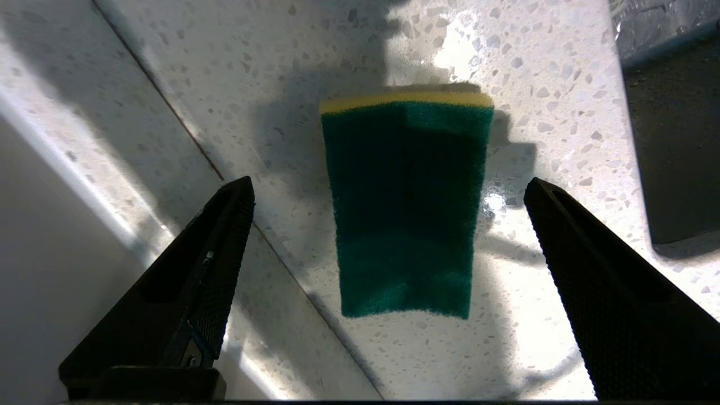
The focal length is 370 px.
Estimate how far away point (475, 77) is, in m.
0.13
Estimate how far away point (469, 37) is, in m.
0.13
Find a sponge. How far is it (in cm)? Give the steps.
Pixel: (406, 138)
Endpoints: (333, 203), (478, 205)
Span in pixels = √((478 - 333)² + (205 - 203)²) = 145 px
True span ≈ 5.7 cm
Depth = focal length · true span / span in pixels = 370 · 5.7 / 145 = 14.5 cm
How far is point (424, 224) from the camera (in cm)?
14.9
